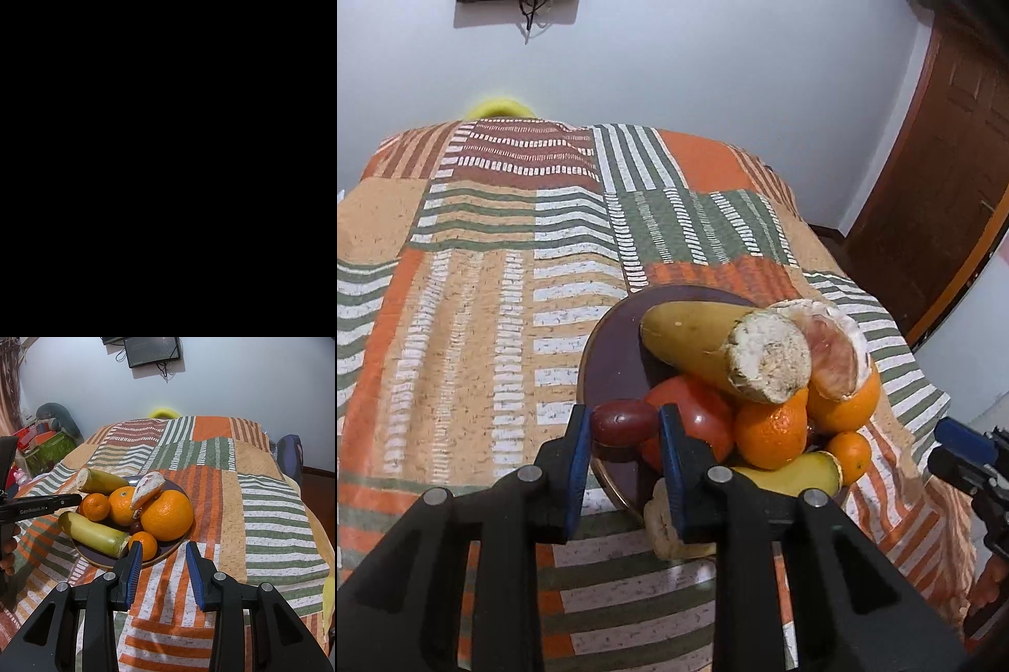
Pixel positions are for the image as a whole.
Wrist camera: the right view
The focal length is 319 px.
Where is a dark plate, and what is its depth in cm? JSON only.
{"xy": [618, 351], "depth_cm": 18.2}
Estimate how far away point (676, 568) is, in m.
0.121
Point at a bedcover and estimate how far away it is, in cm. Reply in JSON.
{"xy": [447, 310], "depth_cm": 19.2}
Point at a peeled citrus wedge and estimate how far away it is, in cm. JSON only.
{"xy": [829, 351], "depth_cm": 15.4}
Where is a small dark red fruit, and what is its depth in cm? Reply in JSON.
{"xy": [624, 420], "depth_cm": 12.0}
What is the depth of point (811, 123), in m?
1.131
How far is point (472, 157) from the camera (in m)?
0.292
